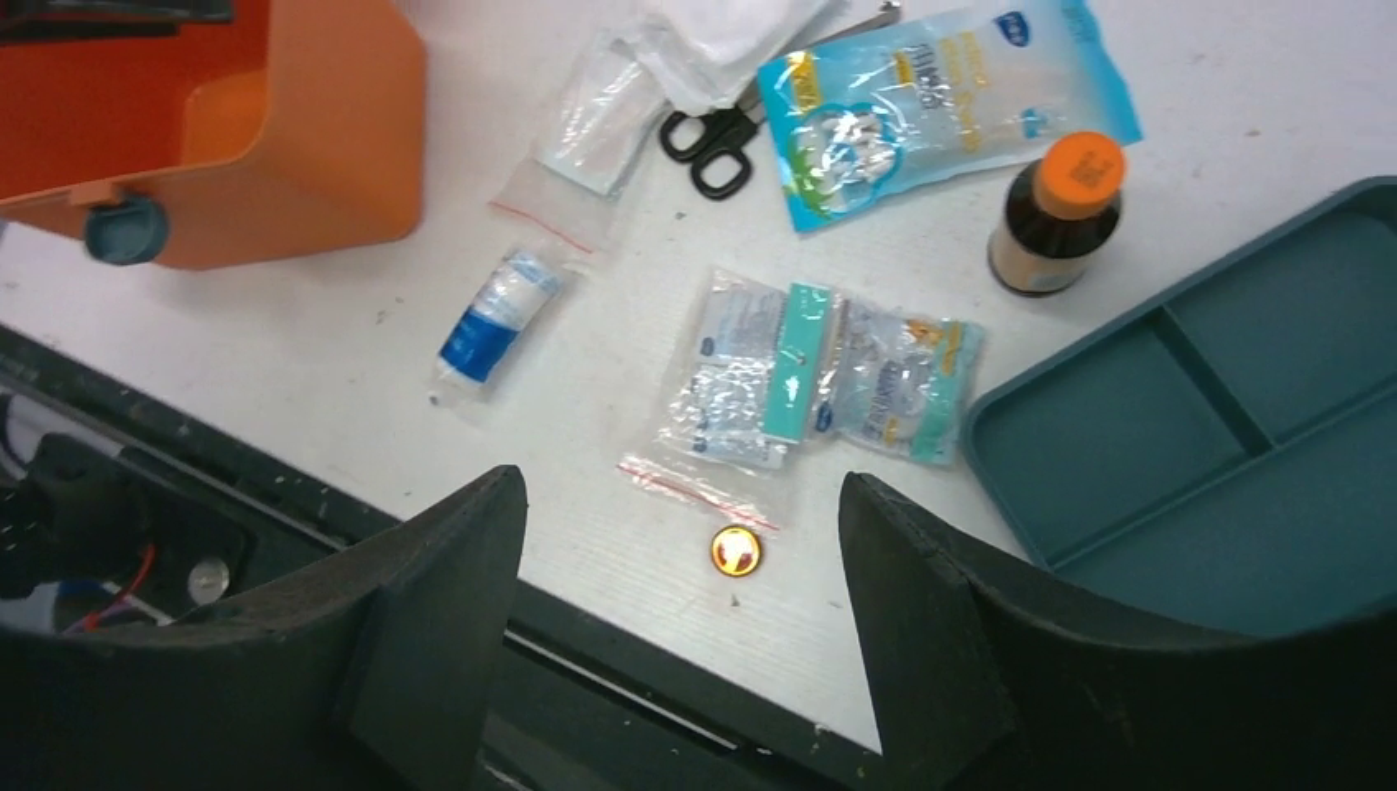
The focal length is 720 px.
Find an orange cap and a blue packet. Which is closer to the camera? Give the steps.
Orange cap: at (1079, 177), depth ≈ 25.8 cm
Blue packet: at (928, 99), depth ≈ 35.2 cm
Comparison: 25.8 < 35.2
Closer: orange cap
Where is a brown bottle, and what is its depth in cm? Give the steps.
Position in the image: (1060, 221)
Edges: (1014, 183), (1103, 243)
Apparent size = √((1103 − 1014)² + (243 − 183)²) = 107 px
Physical size ≈ 4.2 cm
Distance = focal length × physical size ÷ apparent size = 720 × 4.2 ÷ 107 = 28.3 cm
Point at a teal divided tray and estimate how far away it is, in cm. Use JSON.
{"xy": [1180, 454], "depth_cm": 32.1}
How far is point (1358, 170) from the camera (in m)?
0.320
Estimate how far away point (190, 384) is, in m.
0.484
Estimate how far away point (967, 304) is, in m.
0.356
